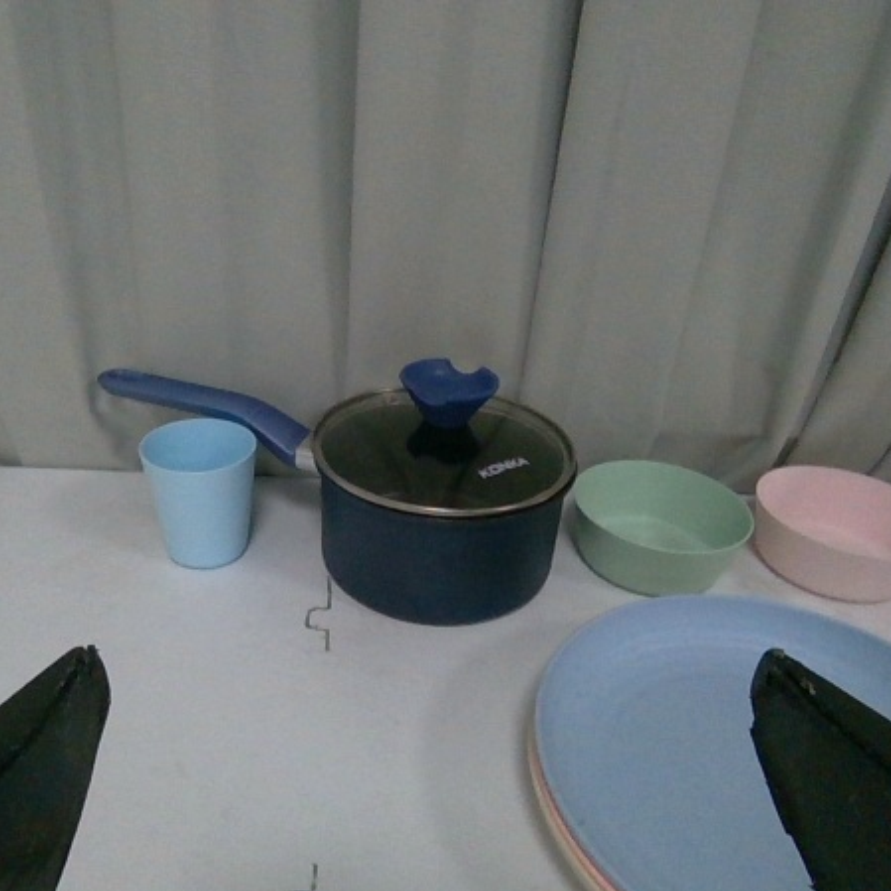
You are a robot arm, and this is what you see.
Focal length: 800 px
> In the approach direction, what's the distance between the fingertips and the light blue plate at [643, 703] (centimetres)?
It's 23.6 cm.
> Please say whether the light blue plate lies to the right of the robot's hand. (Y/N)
Y
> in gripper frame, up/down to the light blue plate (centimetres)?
Should be 24.7 cm down.
